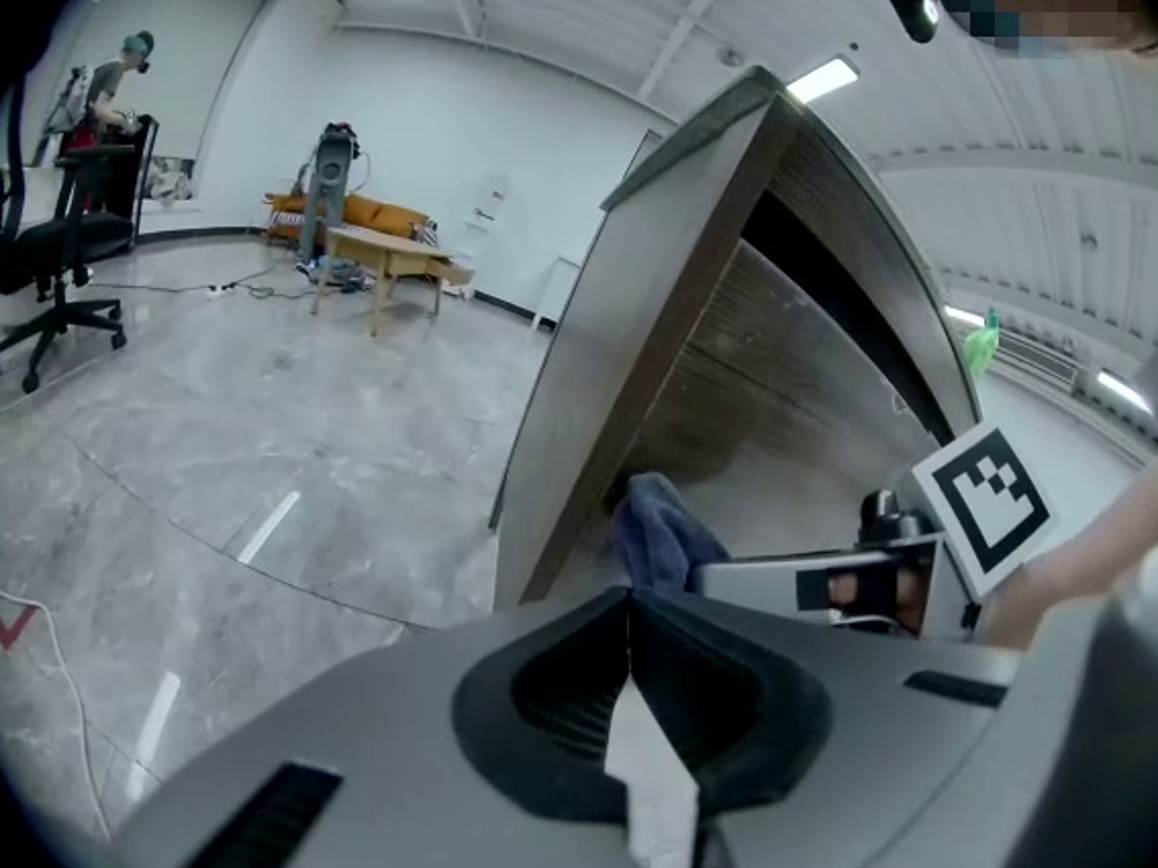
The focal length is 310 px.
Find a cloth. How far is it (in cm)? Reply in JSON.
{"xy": [660, 540], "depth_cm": 16.1}
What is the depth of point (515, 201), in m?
2.615
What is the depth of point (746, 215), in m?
0.125
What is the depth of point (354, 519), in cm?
54.1
